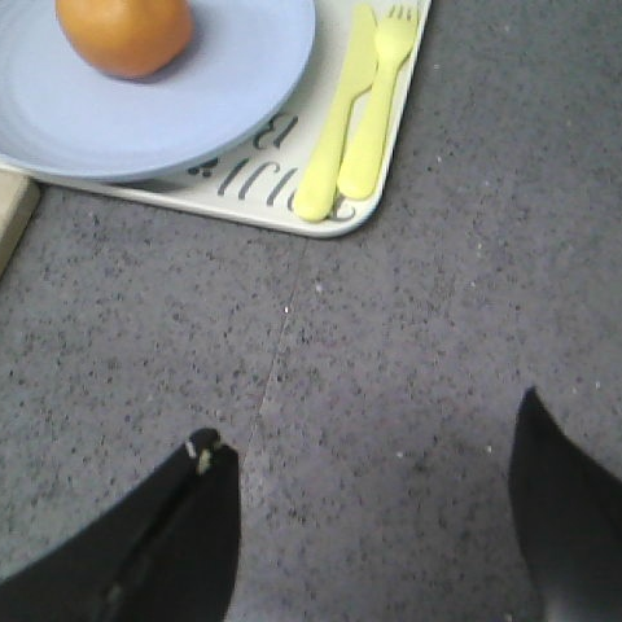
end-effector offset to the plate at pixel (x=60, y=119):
Left 18.5cm, up 3.4cm, forward 30.2cm
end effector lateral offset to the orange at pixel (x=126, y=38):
Left 13.2cm
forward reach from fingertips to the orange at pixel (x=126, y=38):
28.1cm
